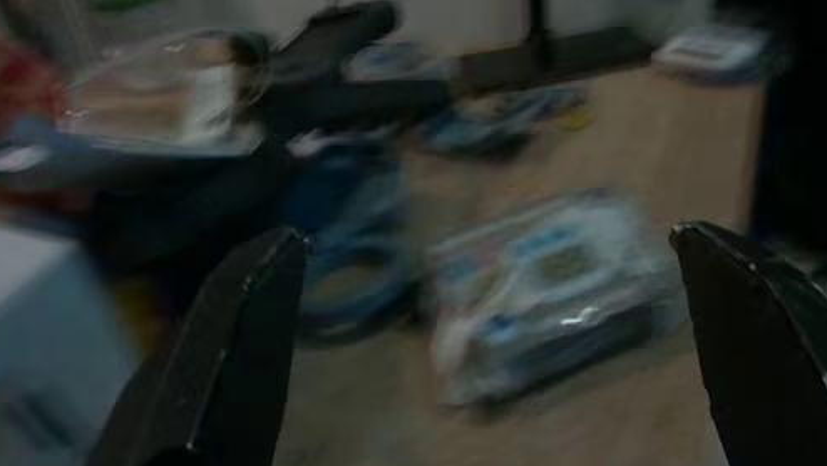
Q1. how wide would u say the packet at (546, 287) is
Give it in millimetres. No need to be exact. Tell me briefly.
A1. Best guess: 71 millimeters.

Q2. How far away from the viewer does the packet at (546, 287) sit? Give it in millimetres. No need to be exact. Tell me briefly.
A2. Approximately 280 millimeters.

